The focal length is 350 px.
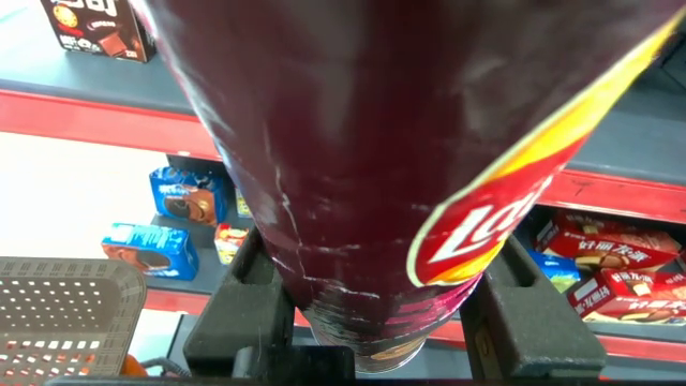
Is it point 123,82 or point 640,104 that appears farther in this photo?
point 640,104

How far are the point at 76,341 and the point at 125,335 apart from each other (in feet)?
0.27

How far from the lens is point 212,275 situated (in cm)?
64.5

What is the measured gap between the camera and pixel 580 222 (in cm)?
70.6

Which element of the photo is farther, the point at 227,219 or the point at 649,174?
the point at 227,219

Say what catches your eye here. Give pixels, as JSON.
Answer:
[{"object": "grey mesh basket", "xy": [59, 311]}]

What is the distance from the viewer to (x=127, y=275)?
27.4 cm

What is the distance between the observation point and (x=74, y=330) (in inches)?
11.27

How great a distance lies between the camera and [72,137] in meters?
0.34

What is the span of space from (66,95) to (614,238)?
0.89 meters

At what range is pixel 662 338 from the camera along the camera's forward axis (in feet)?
2.43

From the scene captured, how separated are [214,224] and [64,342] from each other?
412mm

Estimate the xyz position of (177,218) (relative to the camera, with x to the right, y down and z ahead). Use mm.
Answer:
(-321, 41, 693)

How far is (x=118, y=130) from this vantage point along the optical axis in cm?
33.4

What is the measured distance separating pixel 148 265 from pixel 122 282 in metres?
0.38

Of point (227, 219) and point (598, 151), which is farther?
point (227, 219)

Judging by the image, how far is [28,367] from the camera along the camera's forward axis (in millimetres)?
273

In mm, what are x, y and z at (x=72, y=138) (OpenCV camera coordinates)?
(-257, -56, 338)
